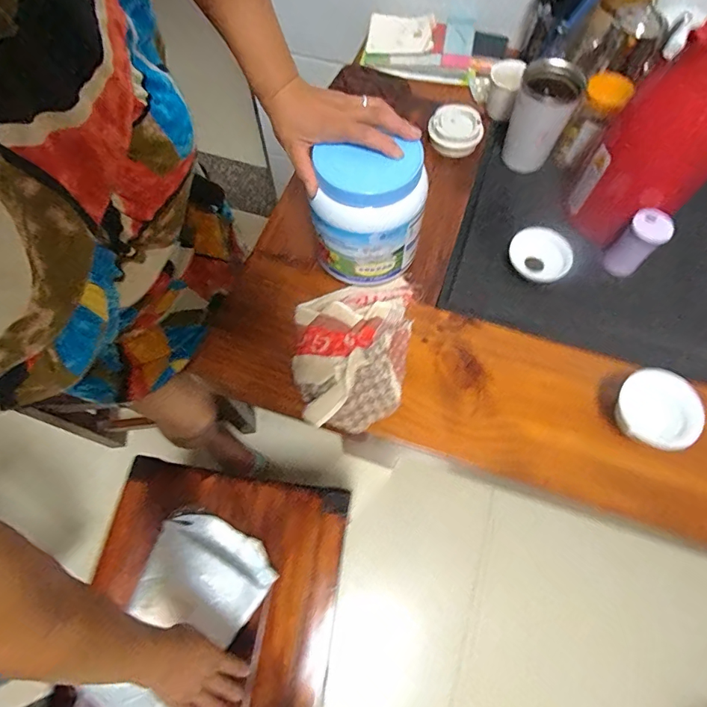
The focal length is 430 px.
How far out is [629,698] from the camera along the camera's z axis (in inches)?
44.41

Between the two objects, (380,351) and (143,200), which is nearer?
(143,200)

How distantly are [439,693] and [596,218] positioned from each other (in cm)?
117.8

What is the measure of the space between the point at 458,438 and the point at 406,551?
1.043 meters

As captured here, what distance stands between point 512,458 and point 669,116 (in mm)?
474

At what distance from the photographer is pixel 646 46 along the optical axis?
62.6 centimetres

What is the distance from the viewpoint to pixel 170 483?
0.812 m

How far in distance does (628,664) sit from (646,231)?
124.8cm

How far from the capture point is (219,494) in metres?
0.802

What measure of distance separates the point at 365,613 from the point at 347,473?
16.09 inches

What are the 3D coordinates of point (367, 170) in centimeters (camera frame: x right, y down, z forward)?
(1.5, -20.0, 46.8)

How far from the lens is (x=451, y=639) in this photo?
47.17 inches

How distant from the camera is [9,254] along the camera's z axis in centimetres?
23.4

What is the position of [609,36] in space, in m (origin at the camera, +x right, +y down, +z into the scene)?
(0.384, -0.476, 0.646)

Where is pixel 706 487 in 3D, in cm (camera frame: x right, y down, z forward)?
(41.3, 15.7, 50.3)

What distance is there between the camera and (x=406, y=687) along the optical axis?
1.110 meters

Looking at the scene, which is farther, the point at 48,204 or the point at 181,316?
the point at 181,316

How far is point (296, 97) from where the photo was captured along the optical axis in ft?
1.525

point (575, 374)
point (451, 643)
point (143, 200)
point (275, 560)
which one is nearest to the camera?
point (143, 200)

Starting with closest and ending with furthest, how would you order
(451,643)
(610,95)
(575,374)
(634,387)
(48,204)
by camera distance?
(48,204), (634,387), (575,374), (610,95), (451,643)

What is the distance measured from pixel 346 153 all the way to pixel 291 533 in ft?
2.056

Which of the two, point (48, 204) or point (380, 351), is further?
point (380, 351)

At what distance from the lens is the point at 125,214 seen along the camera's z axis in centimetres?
32.3
